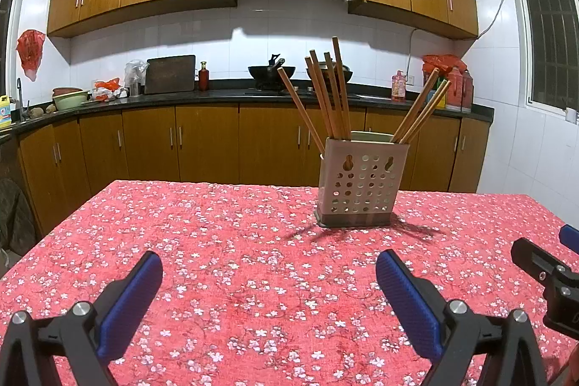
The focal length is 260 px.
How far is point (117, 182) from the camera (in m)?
0.54
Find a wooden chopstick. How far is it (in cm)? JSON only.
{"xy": [445, 84], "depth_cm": 29.2}
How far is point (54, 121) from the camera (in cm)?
113.3
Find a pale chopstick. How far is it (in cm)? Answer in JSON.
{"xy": [410, 116], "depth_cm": 32.2}
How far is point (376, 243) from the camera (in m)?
0.35
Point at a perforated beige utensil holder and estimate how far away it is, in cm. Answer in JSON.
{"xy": [361, 170], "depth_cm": 36.4}
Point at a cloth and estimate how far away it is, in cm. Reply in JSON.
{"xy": [270, 335], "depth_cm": 21.2}
